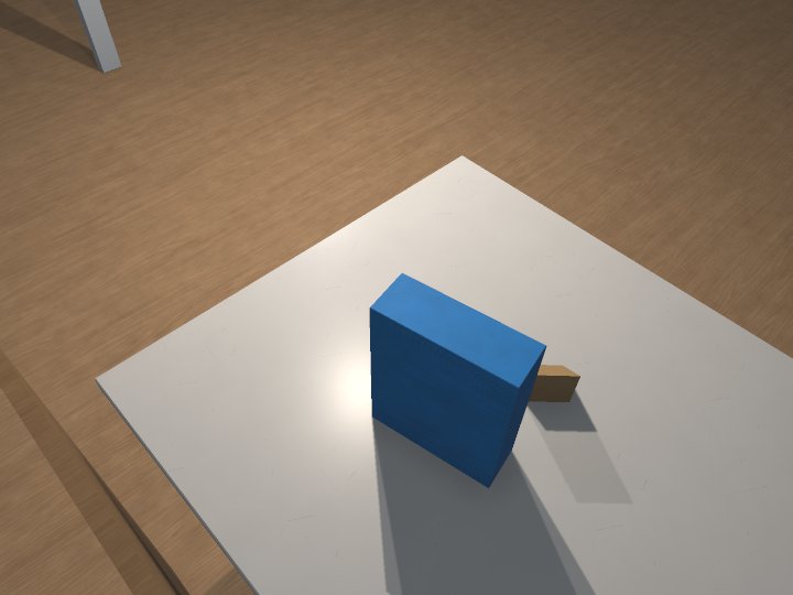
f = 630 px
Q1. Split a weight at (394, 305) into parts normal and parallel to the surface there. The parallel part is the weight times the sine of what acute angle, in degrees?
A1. 0°

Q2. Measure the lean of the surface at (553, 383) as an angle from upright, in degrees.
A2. 0°

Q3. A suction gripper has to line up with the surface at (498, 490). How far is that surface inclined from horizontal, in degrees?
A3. 0°

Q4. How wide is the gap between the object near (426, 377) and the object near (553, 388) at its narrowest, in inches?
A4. 3 inches

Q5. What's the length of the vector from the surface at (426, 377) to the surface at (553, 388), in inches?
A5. 9 inches

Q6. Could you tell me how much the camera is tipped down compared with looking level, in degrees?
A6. 49°

